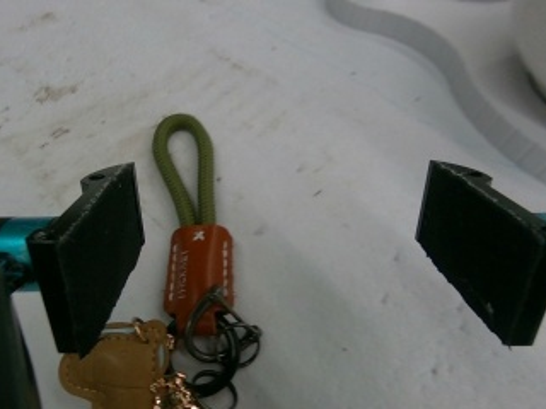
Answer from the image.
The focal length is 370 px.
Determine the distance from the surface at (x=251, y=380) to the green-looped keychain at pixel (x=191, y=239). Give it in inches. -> 2.0 inches
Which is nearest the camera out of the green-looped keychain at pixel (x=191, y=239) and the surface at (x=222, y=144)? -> The green-looped keychain at pixel (x=191, y=239)
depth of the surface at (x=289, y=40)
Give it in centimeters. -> 22.4 centimeters
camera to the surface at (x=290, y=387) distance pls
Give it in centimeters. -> 11.9 centimeters
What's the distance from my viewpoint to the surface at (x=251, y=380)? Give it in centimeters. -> 11.9 centimeters
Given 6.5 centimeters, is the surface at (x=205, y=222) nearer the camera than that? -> No
